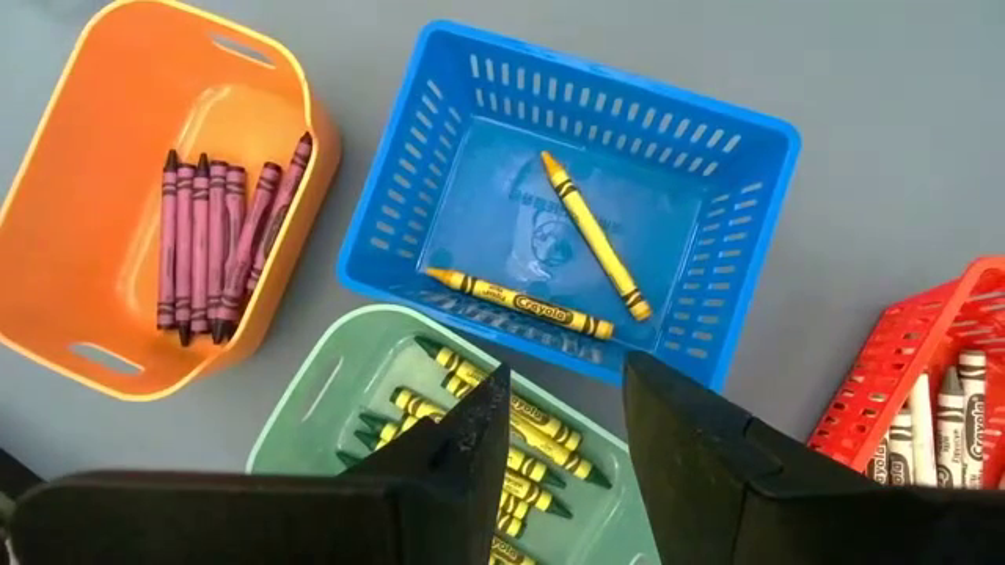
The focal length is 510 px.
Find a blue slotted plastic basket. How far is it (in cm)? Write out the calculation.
Position in the image: (738, 236)
Edge pixels: (379, 147), (760, 273)
Size in pixels = sqrt((760 - 379)^2 + (273 - 147)^2) = 401 px
True size: about 15.0 cm
Distance from the camera = focal length * true size / size in pixels = 510 * 15.0 / 401 = 19.1 cm
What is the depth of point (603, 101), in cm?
20.7
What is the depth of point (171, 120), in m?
0.252
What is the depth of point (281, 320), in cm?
25.6
